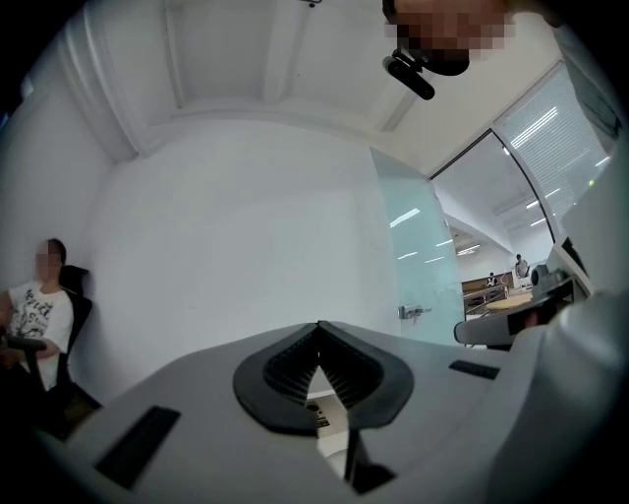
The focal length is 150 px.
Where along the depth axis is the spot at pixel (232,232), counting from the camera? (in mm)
In camera coordinates, the spot at pixel (232,232) has a depth of 729 mm.

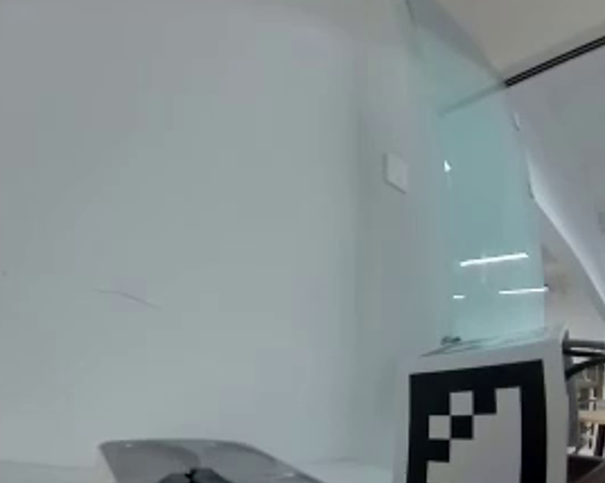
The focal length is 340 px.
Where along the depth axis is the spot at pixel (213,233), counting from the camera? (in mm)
In camera coordinates, the spot at pixel (213,233) has a depth of 558 mm.

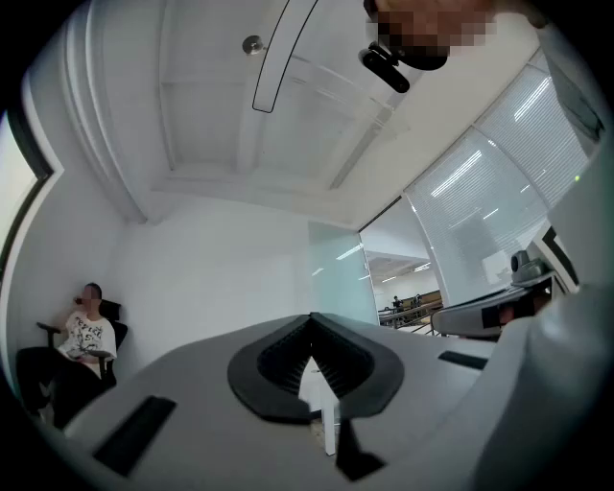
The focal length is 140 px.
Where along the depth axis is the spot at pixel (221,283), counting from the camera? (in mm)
In camera coordinates, the spot at pixel (221,283) has a depth of 1293 mm.

